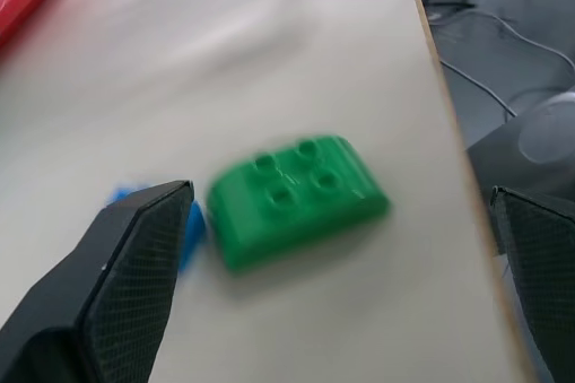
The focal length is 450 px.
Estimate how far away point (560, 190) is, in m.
0.38
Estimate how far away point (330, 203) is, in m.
0.15
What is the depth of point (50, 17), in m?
0.28
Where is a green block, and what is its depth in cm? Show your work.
Pixel: (303, 192)
Edge pixels: (214, 227), (364, 167)
Span in the image = √((364 - 214)² + (227 - 167)²) = 162 px
Physical span ≈ 5.7 cm
Distance from the camera = focal length · physical span / span in the image = 450 · 5.7 / 162 = 15.8 cm
